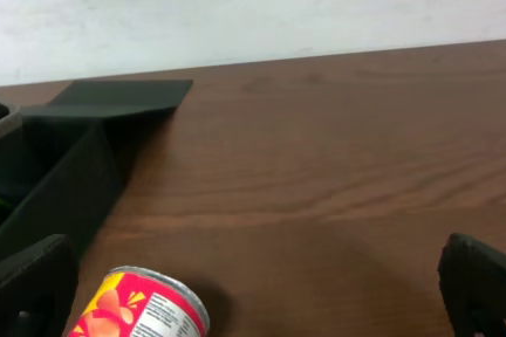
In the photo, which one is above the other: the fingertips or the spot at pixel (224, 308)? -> the fingertips
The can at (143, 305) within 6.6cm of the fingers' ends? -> no
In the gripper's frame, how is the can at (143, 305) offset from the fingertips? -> 5.5cm to the left; 9.0cm down; 6.3cm forward
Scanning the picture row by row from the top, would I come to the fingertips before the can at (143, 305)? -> yes
